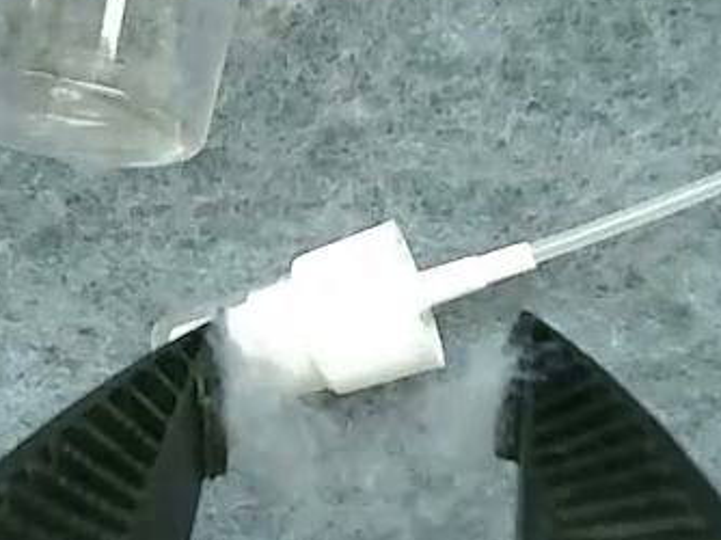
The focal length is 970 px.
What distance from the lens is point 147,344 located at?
160mm

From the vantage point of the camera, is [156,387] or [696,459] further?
[696,459]

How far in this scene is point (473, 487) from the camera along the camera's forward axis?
0.556 feet

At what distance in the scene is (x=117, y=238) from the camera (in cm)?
15.5

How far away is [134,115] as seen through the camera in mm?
149

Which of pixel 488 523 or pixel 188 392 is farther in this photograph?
pixel 488 523

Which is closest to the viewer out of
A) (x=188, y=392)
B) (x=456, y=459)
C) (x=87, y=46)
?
(x=188, y=392)

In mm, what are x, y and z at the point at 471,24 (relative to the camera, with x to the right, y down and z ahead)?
(17, -37, 147)

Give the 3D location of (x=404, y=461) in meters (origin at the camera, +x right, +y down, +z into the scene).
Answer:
(0.007, 0.032, 0.168)

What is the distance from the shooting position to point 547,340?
0.131 metres

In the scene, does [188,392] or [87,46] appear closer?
[188,392]

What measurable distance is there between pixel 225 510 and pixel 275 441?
0.052ft

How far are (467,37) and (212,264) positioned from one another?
0.175 feet

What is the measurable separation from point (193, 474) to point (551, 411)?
44 mm

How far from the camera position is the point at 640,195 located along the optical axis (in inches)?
6.14

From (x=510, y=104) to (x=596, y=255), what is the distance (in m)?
0.028

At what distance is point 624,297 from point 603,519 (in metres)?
0.069

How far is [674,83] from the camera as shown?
15.1 centimetres

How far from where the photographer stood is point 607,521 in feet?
0.320

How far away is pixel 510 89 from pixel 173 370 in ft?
0.218

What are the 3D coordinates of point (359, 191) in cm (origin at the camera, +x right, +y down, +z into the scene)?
(0.0, -1.2, 15.4)

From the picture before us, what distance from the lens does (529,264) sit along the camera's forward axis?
151 millimetres

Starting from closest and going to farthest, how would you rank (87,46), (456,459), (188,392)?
(188,392) → (87,46) → (456,459)
